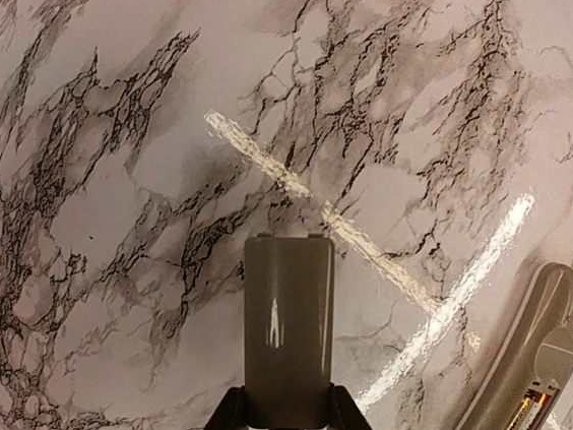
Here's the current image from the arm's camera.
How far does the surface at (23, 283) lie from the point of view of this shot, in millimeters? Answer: Roughly 151 millimeters.
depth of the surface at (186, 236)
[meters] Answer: Roughly 0.146 meters.
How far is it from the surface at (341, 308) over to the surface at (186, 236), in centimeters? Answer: Roughly 7.4 centimeters.
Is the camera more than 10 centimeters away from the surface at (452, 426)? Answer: Yes.
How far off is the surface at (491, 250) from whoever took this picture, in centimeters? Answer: Roughly 13.9 centimeters.
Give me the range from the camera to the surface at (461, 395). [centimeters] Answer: Roughly 13.9 centimeters.
